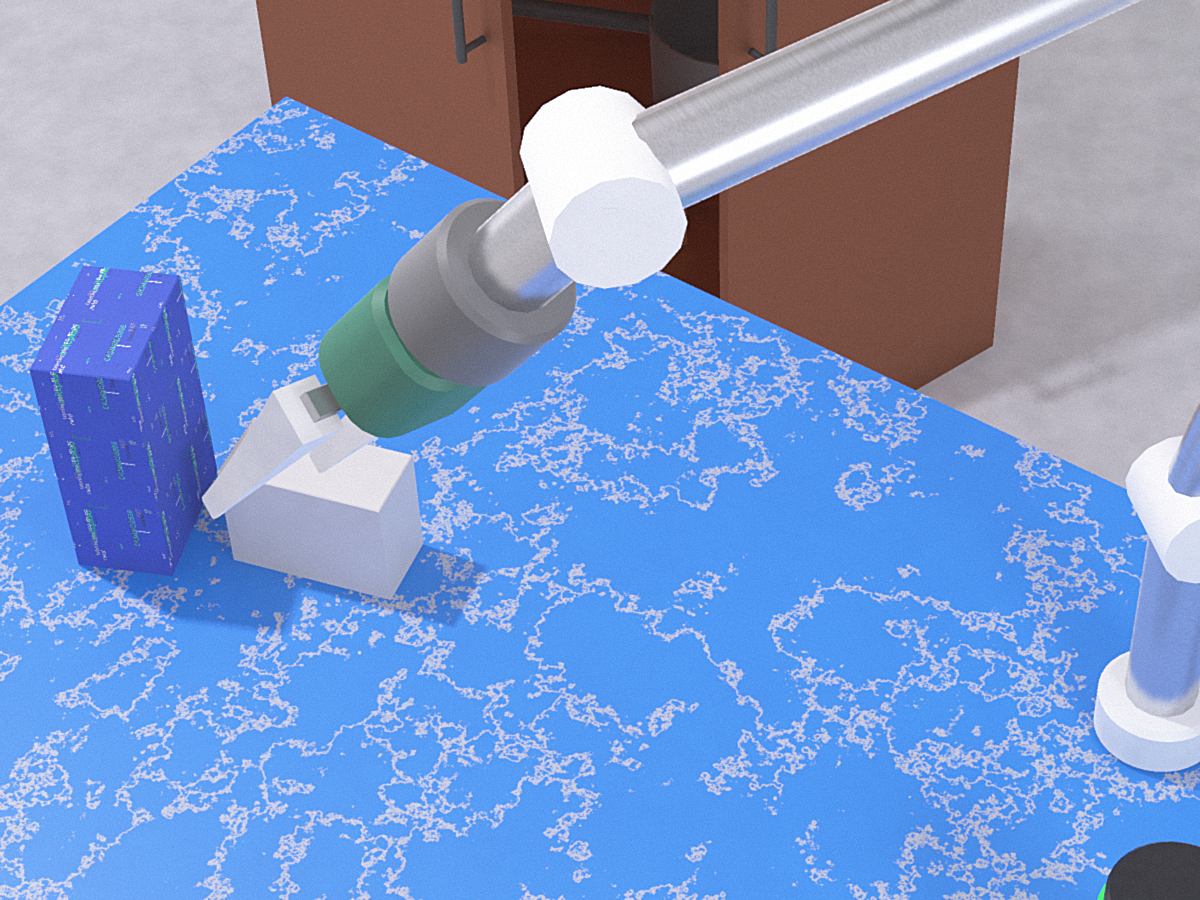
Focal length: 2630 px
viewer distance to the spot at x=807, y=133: 1.04 m
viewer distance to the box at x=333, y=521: 1.61 m
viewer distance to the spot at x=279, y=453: 1.16 m
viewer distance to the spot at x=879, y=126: 2.74 m
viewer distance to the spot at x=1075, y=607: 1.62 m
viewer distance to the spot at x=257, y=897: 1.48 m
